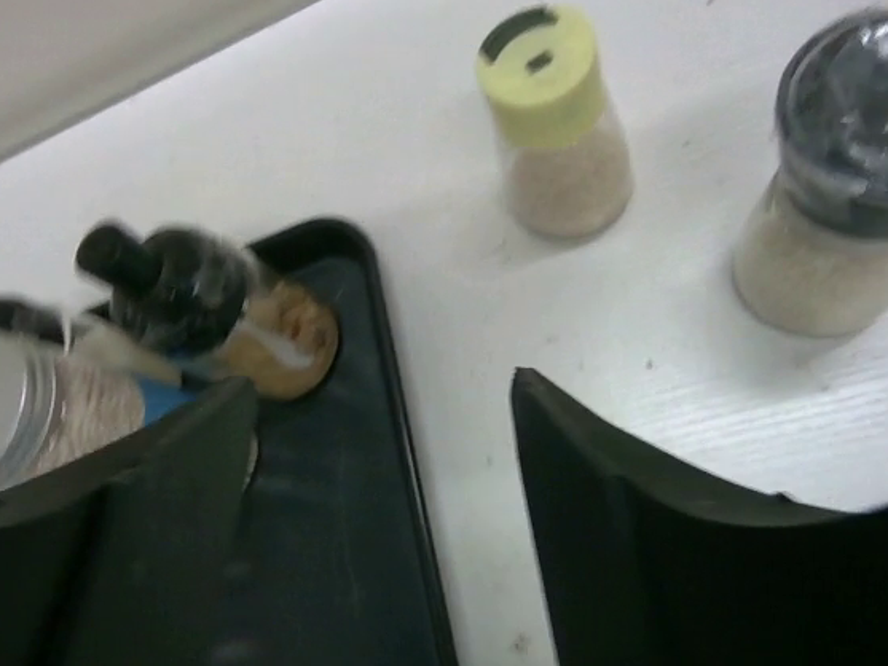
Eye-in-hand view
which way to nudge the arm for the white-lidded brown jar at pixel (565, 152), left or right Right, no doubt.
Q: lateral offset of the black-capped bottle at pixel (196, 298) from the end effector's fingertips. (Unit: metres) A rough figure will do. From here, 0.08 metres to the left.
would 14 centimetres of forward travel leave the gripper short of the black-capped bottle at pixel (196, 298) no
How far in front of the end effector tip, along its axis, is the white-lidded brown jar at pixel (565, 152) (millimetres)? About 134 millimetres, forward only.
